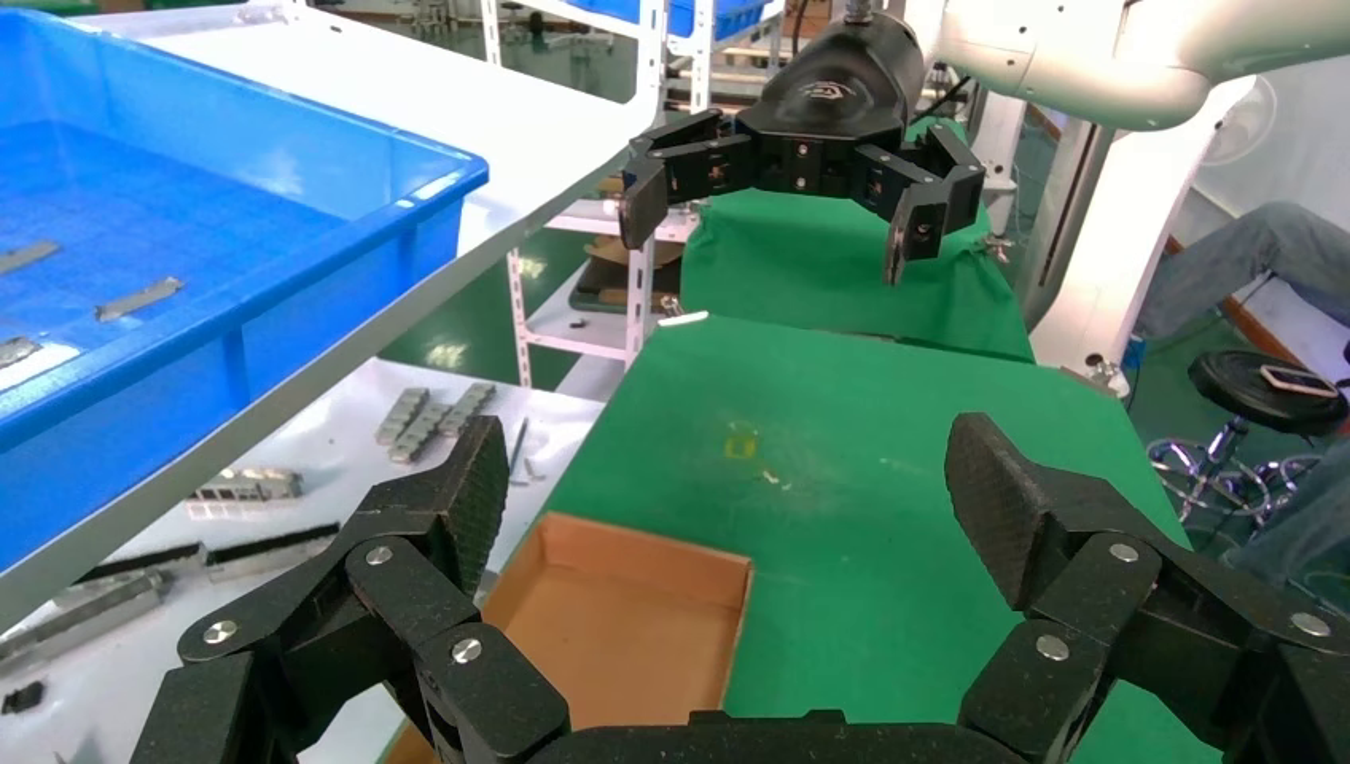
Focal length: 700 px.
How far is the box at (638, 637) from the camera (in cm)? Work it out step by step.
Physical size ≈ 19.4 cm
Edges: (488, 601), (732, 660)
Size in the image = √((732 − 488)² + (660 − 601)²) = 251 px
Distance from the camera = focal length × physical size / size in the image = 700 × 19.4 / 251 = 54.1 cm
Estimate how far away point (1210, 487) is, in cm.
196.6
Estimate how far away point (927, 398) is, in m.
0.85
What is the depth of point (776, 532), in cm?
64.6
